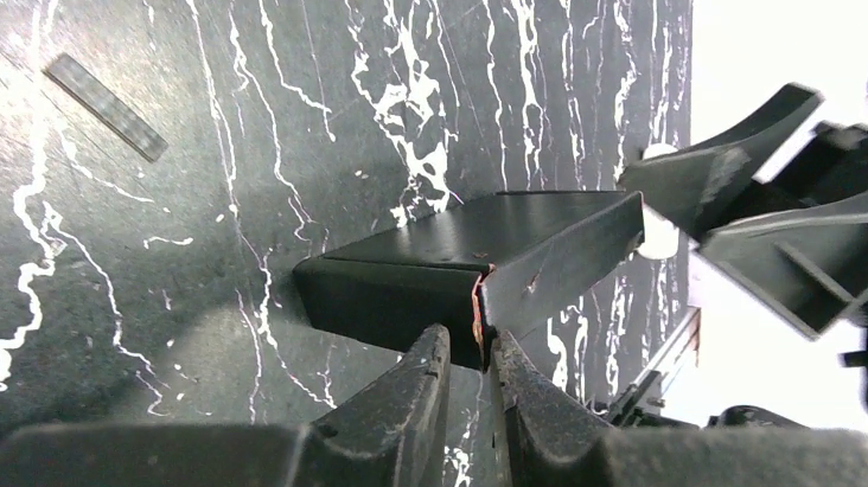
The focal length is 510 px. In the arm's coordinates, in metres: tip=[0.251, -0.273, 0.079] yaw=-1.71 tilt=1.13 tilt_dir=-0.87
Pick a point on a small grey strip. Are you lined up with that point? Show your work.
Small grey strip: pixel (66, 70)
Where the gripper would land if it went straight down: (376, 321)
Offset right in the image ≈ -0.070 m
Offset up in the image ≈ 0.071 m
Image right, in the arm's axes = (cos(yaw), sin(yaw)) = (cos(-1.71), sin(-1.71)) = (-0.139, -0.990)
Image up, in the arm's axes = (-sin(yaw), cos(yaw)) = (0.990, -0.139)
Move = offset right × image right + offset up × image up = -0.070 × (-0.139, -0.990) + 0.071 × (0.990, -0.139) = (0.080, 0.059) m
Target = tip + move = (0.251, -0.273) + (0.080, 0.059) = (0.331, -0.214) m
Distance to move = √(0.080² + 0.059²) = 0.099 m
Lined up (within 0.02 m)? 0.099 ≥ 0.02, so no
